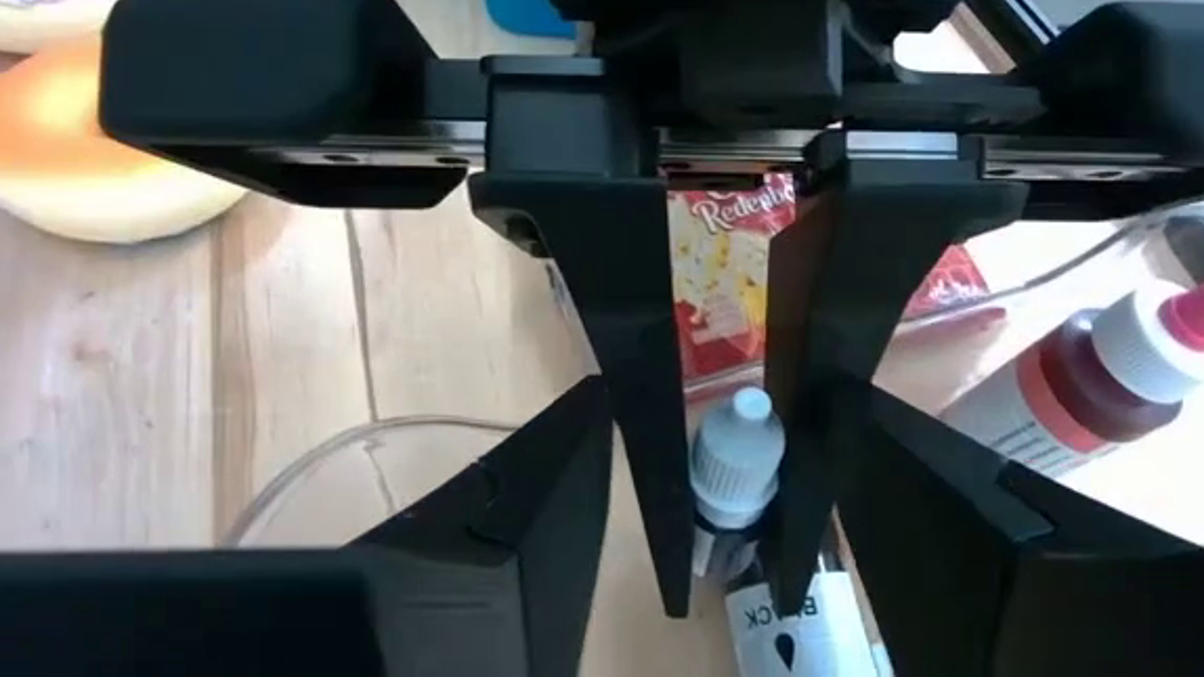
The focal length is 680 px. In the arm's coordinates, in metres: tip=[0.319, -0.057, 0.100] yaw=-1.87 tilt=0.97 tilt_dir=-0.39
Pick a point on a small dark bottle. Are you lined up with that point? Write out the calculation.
Small dark bottle: at (733, 472)
Where the gripper would land, going straight down: (732, 411)
Offset right in the picture ≈ 0.001 m
Offset up in the picture ≈ -0.008 m
Picture right, in the arm's axes = (cos(yaw), sin(yaw)) = (cos(-1.87), sin(-1.87)) = (-0.295, -0.956)
Picture up, in the arm's axes = (-sin(yaw), cos(yaw)) = (0.956, -0.295)
Move = offset right * picture right + offset up * picture up = 0.001 * (-0.295, -0.956) + (-0.008) * (0.956, -0.295) = (-0.008, 0.001) m
Goal = tip + move = (0.319, -0.057) + (-0.008, 0.001) = (0.311, -0.056) m
Distance to move = sqrt((-0.008)^2 + 0.001^2) = 0.008 m
Lined up (within 0.02 m)? 0.008 < 0.02, so yes
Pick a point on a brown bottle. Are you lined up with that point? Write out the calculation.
Brown bottle: at (1091, 376)
Where the gripper would land, going straight down: (732, 411)
Offset right in the picture ≈ 0.100 m
Offset up in the picture ≈ 0.033 m
Picture right, in the arm's axes = (cos(yaw), sin(yaw)) = (cos(-1.87), sin(-1.87)) = (-0.295, -0.956)
Picture up, in the arm's axes = (-sin(yaw), cos(yaw)) = (0.956, -0.295)
Move = offset right * picture right + offset up * picture up = 0.100 * (-0.295, -0.956) + 0.033 * (0.956, -0.295) = (0.002, -0.105) m
Goal = tip + move = (0.319, -0.057) + (0.002, -0.105) = (0.321, -0.162) m
Distance to move = sqrt(0.002^2 + (-0.105)^2) = 0.105 m
Lined up (within 0.02 m)? 0.105 >= 0.02, so no
